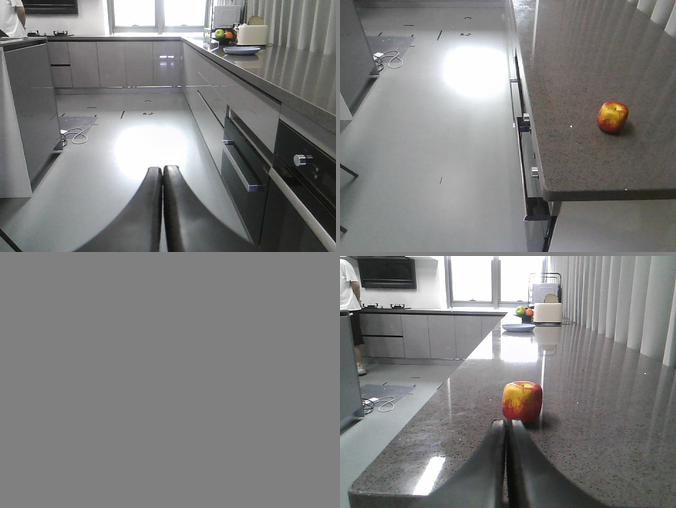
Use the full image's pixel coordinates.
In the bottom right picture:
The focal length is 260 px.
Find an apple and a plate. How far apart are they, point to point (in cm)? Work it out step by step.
Apple: at (523, 401), depth ≈ 40.9 cm
Plate: at (518, 328), depth ≈ 161.1 cm
Difference across the image ≈ 32.7 cm
Depth difference = 161.1 - 40.9 = 120.2 cm
Distance = √(difference across the image² + depth difference²) = √(32.7² + 120.2²) = 124.6 cm
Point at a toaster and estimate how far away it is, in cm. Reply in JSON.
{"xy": [547, 311], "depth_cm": 209.4}
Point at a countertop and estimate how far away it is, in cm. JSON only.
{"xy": [592, 430], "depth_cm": 41.6}
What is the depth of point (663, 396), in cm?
56.6
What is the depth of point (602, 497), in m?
0.28
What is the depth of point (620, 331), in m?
1.28
